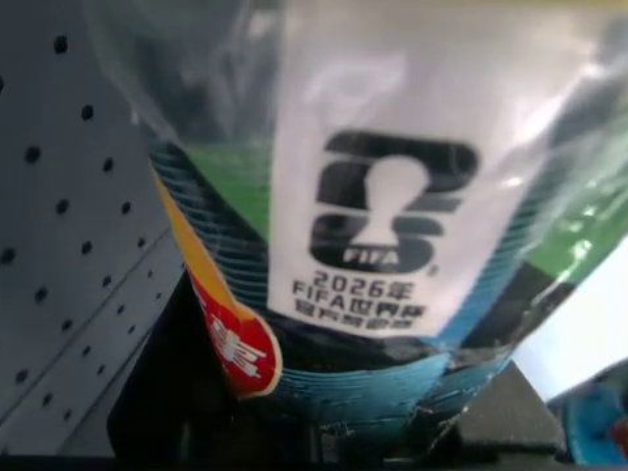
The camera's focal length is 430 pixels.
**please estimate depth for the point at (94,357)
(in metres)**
0.197 metres.

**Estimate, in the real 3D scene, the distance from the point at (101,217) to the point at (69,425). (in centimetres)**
I'd say 11.0 centimetres.

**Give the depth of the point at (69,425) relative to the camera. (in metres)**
Around 0.196 metres.

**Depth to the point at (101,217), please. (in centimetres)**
Depth: 16.6 centimetres.

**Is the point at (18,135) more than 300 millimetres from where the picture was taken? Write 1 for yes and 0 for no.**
0

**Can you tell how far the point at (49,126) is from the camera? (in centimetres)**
Maybe 12.8 centimetres.

